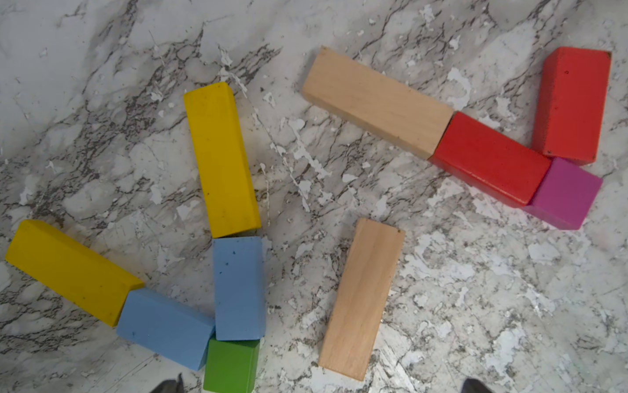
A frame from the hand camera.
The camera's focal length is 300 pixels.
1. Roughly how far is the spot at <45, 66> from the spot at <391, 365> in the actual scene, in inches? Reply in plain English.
My estimate is 12.4 in.
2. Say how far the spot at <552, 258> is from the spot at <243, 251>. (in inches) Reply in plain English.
About 7.6 in.
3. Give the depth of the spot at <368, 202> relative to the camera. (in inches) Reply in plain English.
7.7 in from the camera.
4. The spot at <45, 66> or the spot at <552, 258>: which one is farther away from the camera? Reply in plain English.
Farther: the spot at <45, 66>
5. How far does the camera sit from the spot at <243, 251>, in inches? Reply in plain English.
The spot at <243, 251> sits about 7.2 in away.
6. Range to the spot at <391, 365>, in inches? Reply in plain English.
Maybe 7.2 in.
